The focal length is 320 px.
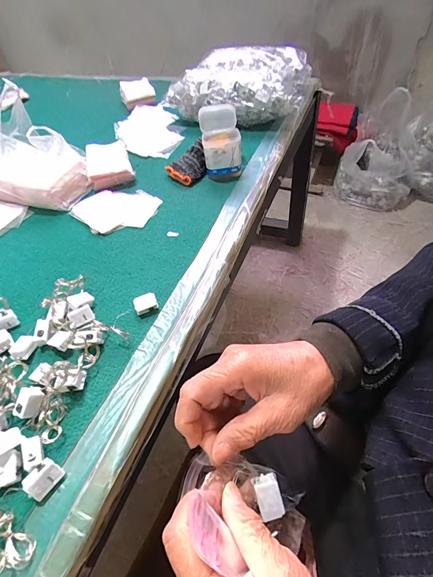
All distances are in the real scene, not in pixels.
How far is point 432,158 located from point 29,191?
1423mm

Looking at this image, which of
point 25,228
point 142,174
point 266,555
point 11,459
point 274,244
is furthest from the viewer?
point 274,244

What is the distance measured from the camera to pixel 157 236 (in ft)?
1.634

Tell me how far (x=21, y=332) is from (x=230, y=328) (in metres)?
0.734

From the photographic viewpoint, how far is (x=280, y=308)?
1.111 meters

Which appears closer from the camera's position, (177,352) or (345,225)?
(177,352)

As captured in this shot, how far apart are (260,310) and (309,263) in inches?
11.77

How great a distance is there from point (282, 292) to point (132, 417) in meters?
0.918

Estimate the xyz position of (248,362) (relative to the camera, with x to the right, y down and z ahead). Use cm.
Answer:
(2.2, 5.2, 22.7)

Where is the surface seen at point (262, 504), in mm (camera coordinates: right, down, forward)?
(33, 153, 229)

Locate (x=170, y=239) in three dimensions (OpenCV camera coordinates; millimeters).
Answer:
(-69, -74, 490)

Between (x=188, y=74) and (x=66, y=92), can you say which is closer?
(x=188, y=74)

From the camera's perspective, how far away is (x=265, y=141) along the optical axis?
682 millimetres

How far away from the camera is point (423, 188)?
136.8cm

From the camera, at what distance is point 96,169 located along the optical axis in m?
0.607

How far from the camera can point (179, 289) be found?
1.383 feet

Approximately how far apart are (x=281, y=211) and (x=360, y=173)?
38.3cm

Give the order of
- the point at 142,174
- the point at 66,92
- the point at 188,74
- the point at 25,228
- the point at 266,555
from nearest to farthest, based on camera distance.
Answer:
the point at 266,555 < the point at 25,228 < the point at 142,174 < the point at 188,74 < the point at 66,92

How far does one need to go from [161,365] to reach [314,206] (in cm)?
131.8

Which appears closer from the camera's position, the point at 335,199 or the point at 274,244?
the point at 274,244

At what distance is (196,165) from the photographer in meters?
0.591

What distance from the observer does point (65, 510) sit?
10.69 inches

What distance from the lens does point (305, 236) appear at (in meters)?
1.347
